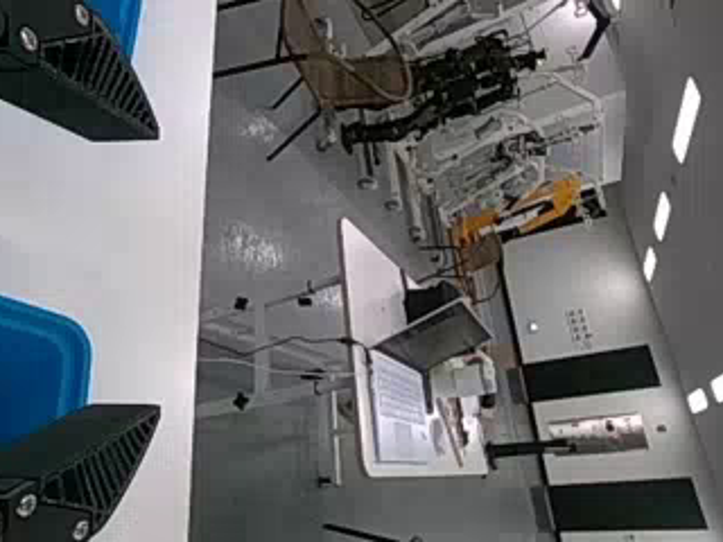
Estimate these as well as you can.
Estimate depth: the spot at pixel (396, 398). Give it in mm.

approx. 1183mm

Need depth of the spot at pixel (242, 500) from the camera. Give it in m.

approx. 1.691m

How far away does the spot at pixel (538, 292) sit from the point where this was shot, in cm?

approx. 814.8cm

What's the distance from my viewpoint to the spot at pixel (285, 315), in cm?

approx. 229.7cm

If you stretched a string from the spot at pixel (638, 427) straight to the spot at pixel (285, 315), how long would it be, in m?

approx. 7.287m

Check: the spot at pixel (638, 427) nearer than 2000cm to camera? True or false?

true

